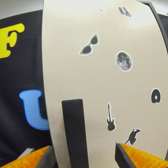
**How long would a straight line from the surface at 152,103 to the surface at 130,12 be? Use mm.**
~290 mm

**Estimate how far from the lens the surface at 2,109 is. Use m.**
Approximately 0.741 m.

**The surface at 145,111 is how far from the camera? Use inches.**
It's 11.0 in away.

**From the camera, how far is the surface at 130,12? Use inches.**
Depth: 11.7 in.

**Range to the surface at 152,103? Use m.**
It's 0.291 m away.

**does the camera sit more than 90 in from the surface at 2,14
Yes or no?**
No

